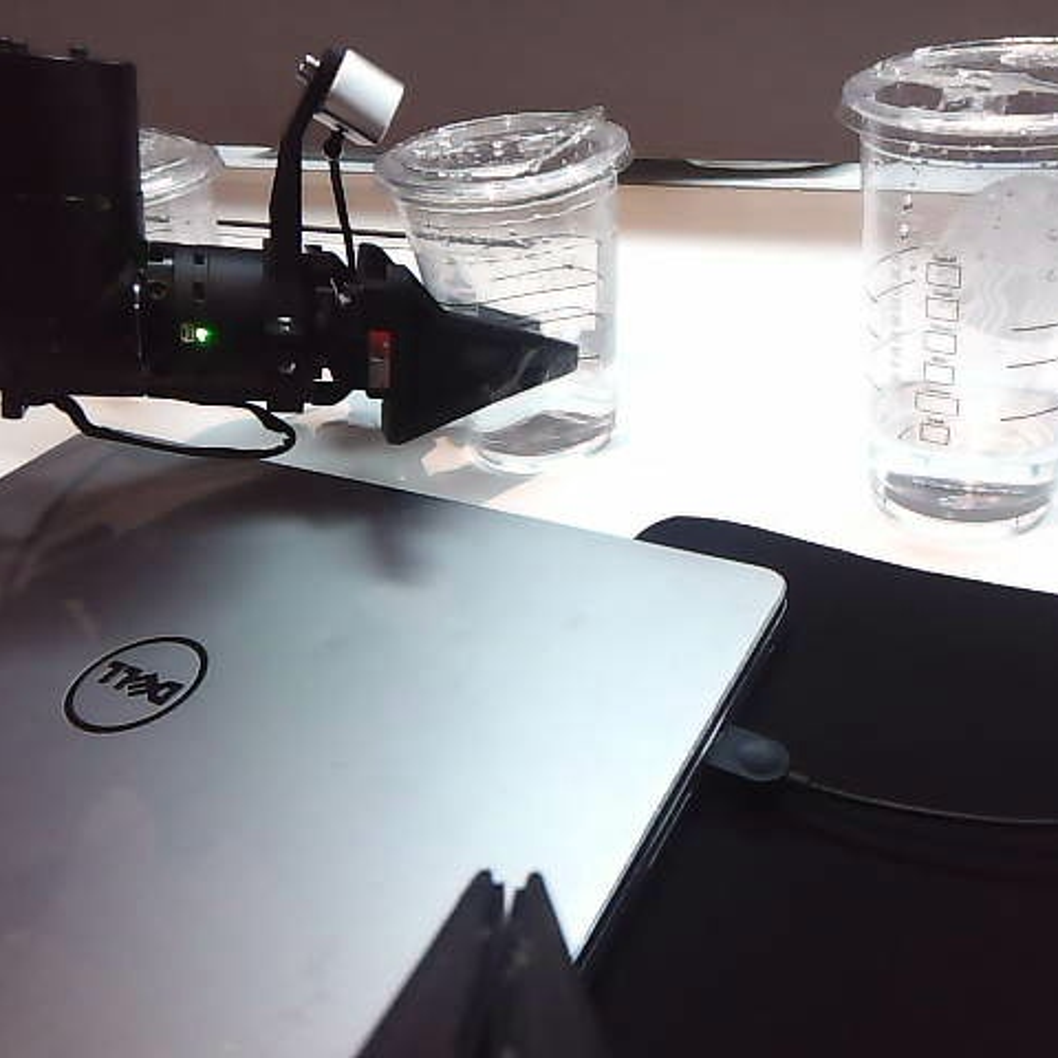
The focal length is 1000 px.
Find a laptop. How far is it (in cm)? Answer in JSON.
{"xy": [225, 717], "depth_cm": 28.1}
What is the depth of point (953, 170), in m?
0.280
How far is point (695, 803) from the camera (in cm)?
25.6
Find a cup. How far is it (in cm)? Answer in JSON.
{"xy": [503, 199], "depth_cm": 34.6}
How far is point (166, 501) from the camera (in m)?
0.383
